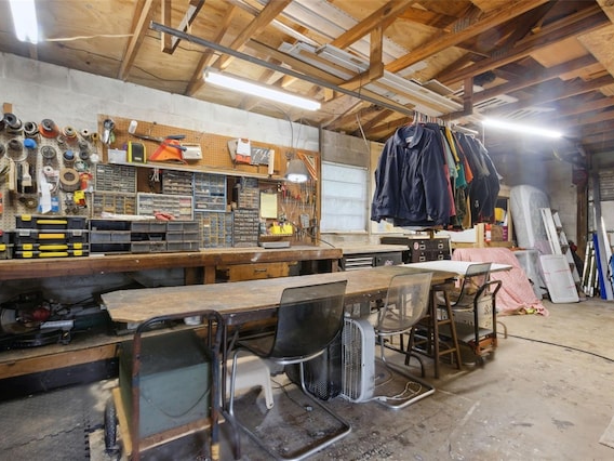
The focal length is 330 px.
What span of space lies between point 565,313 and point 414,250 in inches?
99.3

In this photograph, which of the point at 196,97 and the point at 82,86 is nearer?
the point at 82,86

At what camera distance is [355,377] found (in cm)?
235

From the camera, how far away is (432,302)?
2.86 meters

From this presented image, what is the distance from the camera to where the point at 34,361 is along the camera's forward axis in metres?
2.27

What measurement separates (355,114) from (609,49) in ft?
8.53

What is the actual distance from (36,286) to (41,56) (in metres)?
2.09

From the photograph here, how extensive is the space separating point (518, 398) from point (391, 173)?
2060 millimetres

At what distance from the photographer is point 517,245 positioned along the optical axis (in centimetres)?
670

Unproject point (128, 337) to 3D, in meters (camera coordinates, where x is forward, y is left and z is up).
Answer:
(2.70, 1.50, -0.89)

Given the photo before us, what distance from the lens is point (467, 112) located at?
3514 mm

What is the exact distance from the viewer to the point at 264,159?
421cm

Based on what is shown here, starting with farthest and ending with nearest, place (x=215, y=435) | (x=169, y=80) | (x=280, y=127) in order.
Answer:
(x=280, y=127) > (x=169, y=80) > (x=215, y=435)

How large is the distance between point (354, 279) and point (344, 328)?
0.49m

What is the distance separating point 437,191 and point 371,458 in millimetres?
2035

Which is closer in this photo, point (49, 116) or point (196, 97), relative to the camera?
point (49, 116)

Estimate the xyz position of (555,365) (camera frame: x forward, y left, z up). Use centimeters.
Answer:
(313, -233, -127)

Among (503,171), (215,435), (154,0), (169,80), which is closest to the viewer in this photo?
(215,435)

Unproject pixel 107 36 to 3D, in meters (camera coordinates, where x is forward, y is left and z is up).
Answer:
(2.68, 1.66, 1.61)

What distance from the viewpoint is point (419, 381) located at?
267 cm

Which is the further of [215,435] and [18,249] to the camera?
[18,249]

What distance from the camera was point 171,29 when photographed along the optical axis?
2096mm

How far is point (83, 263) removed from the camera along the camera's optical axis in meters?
2.50
